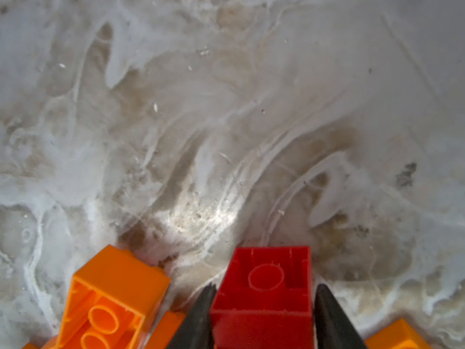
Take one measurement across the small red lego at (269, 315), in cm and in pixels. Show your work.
True size ≈ 3.1 cm
Edges: (211, 319), (312, 313)
Size in the image = √((312 - 211)² + (319 - 313)²) = 101 px
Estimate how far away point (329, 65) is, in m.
0.084
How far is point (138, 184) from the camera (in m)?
0.107
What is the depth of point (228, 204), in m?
0.103
